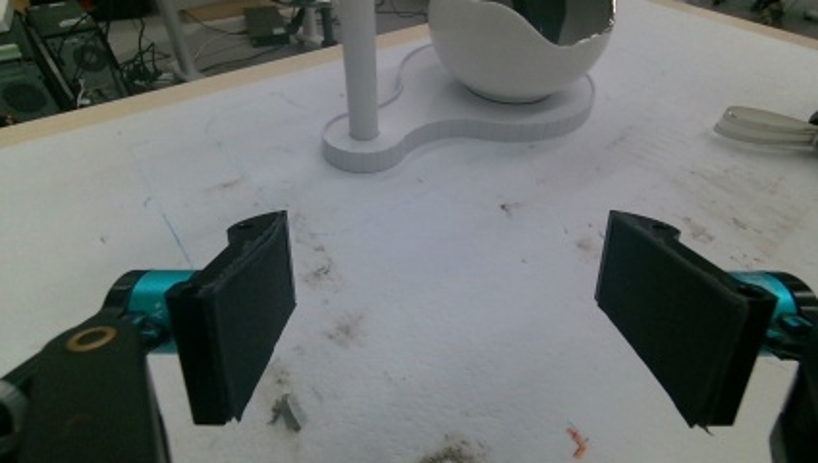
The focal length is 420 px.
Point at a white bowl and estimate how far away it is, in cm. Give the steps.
Location: (516, 68)
Endpoints: (436, 51), (602, 51)
Apparent span = 602 - 436 = 166 px
Real span: about 11.5 cm
Depth = focal length * real span / apparent span = 420 * 11.5 / 166 = 29.1 cm
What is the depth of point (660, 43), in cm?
47.3
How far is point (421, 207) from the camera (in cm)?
25.6
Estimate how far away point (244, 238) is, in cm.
8.9
